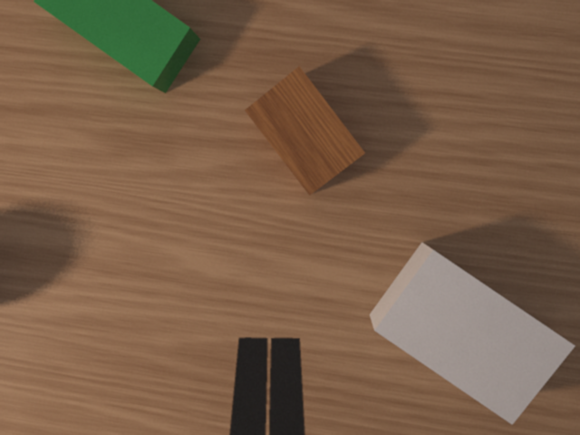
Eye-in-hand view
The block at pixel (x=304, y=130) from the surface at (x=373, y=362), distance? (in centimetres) about 11 cm
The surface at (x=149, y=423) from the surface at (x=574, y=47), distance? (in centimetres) about 26 cm
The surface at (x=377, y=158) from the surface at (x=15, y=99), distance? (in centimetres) about 17 cm
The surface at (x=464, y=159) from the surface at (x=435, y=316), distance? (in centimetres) about 7 cm
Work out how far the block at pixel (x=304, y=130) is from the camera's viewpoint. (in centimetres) about 19 cm
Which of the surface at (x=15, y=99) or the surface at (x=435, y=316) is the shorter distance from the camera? the surface at (x=435, y=316)
